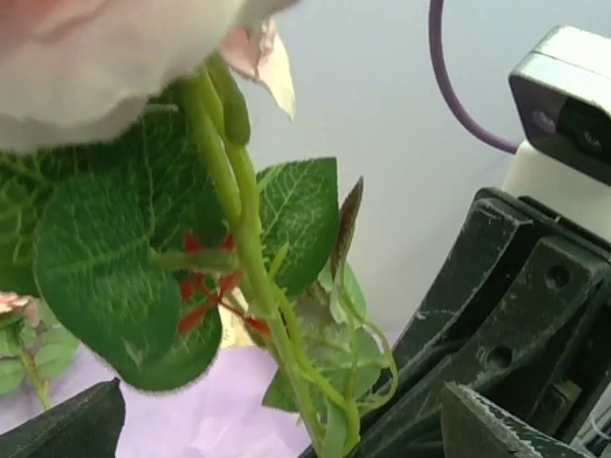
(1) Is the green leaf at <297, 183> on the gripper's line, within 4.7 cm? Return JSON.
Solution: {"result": true}
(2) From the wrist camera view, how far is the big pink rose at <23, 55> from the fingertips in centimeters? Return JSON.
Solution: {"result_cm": 9.8}
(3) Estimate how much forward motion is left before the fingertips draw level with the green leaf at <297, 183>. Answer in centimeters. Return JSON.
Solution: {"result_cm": 4.0}
